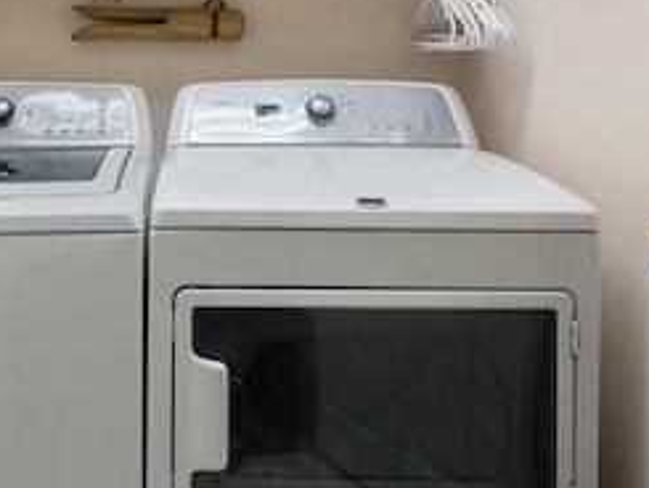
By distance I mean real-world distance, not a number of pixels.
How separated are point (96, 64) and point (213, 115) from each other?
1.68ft

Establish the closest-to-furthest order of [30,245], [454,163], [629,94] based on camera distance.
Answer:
[30,245], [629,94], [454,163]

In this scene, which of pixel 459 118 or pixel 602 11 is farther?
pixel 459 118

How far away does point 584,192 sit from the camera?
1.77 metres

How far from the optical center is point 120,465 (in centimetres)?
141

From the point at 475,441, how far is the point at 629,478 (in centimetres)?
35

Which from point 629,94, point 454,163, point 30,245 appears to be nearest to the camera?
point 30,245

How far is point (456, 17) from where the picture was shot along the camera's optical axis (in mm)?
2008

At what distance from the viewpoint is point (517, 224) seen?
4.70ft

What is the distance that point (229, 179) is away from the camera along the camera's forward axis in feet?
5.20

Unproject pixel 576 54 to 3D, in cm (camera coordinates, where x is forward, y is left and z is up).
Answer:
(177, -48, 38)

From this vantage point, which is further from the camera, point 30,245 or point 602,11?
point 602,11

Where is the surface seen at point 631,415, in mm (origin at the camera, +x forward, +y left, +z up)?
(1661, -512, -281)

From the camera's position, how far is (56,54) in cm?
228

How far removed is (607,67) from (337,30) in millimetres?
923

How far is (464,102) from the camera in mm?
2479

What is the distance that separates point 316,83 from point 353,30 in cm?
39

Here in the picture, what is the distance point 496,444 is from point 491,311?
0.22 metres

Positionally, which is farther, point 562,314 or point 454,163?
point 454,163

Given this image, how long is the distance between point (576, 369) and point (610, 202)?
35 cm

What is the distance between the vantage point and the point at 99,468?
1.40 meters

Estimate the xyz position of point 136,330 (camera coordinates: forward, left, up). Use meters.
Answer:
(1.38, 0.30, -0.13)

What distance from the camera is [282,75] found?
2.38 meters
